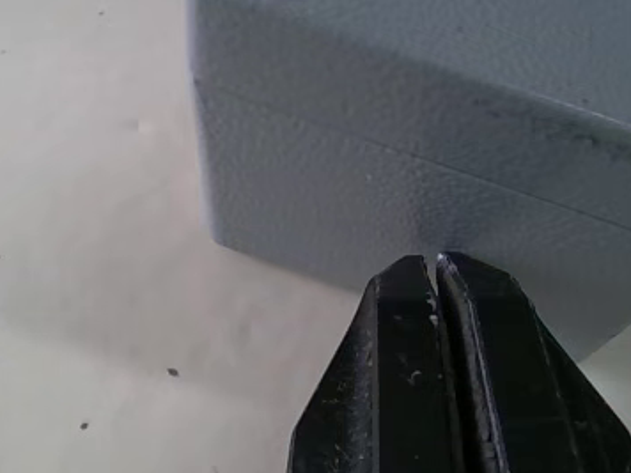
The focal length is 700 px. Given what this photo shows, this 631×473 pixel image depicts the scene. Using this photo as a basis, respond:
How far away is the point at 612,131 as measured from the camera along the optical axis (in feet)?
0.231

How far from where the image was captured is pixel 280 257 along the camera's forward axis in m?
0.118

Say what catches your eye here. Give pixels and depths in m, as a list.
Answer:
- grey box (332, 217): 0.100 m

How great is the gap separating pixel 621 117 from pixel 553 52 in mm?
11

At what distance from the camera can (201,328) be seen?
116 mm

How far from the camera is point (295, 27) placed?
0.240 ft

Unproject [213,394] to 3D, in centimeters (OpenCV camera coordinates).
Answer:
(-1.6, 2.5, 11.1)

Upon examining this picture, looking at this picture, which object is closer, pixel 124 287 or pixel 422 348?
pixel 422 348

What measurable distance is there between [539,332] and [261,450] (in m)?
0.051

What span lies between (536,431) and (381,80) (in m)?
0.039

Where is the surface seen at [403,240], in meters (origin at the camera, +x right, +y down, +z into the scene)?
(0.012, 0.000, 0.098)

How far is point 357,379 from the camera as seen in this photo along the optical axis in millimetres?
72

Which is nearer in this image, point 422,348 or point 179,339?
point 422,348

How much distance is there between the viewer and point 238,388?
11.2cm

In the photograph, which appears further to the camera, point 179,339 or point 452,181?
point 179,339

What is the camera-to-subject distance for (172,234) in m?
0.125

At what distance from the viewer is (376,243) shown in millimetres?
102
